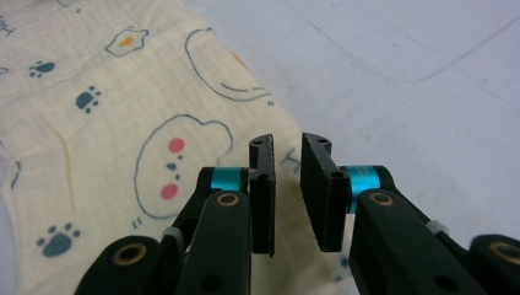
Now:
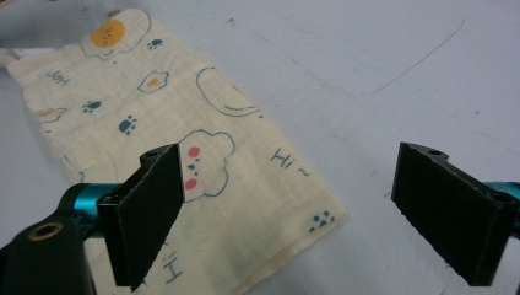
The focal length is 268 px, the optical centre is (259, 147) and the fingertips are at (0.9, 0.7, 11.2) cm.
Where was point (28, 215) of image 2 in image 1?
out of view
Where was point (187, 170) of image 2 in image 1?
[164, 170]
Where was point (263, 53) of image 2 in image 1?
[275, 14]
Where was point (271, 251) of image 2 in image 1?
out of view
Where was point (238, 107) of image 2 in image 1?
[240, 87]
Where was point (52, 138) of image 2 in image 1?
out of view
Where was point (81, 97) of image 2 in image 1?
[29, 55]
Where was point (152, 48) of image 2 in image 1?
out of view
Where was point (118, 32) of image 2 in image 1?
out of view
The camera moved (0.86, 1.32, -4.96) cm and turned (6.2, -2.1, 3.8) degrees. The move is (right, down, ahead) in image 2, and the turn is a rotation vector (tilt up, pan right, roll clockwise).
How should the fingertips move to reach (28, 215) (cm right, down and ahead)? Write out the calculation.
Match in image 1: out of view, so can't triangulate
Estimated depth: about 18.4 cm
Right of the camera: about -16.0 cm
Down from the camera: about 4.8 cm
From the fingertips = (right, down, depth) - fingertips = (-16.0, 4.8, 18.4) - (0.9, 0.7, 11.2) = (-16.9, 4.1, 7.2) cm
Between the fingers? no
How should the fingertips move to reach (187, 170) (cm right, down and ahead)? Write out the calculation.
Match in image 1: (164, 170)
Lens distortion: small
With the camera's turn undone = (164, 170) rotated by (-6.2, 2.1, -3.8) degrees = (176, 205)
Disparity in y = 205 - 170 = 35 px
Pixels from centre = 205 - 147 = 58 px
Depth = (focal length * move down - pixels from centre * move ahead) / disparity = (268 * 1.32 - 58 * (-4.96)) / 35 = (353.76 - (-287.68)) / 35 = 641.44 / 35 = 18.3 cm
Right of the camera = (x - centre x) * depth / focal length = (187 - 259) * 18.3 / 268 = -4.9 cm
Down from the camera = (y - centre y) * depth / focal length = (170 - 147) * 18.3 / 268 = 1.6 cm
From the fingertips = (right, down, depth) - fingertips = (-4.9, 1.6, 18.3) - (0.9, 0.7, 11.2) = (-5.8, 0.9, 7.1) cm
Between the fingers? no
